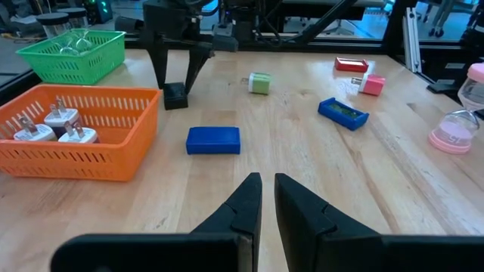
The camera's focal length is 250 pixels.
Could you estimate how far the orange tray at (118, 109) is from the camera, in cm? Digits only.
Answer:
30.1
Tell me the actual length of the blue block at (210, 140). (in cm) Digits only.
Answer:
6.0
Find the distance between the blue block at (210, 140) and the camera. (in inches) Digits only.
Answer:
11.1
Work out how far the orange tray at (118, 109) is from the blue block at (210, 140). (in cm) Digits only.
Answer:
12.5
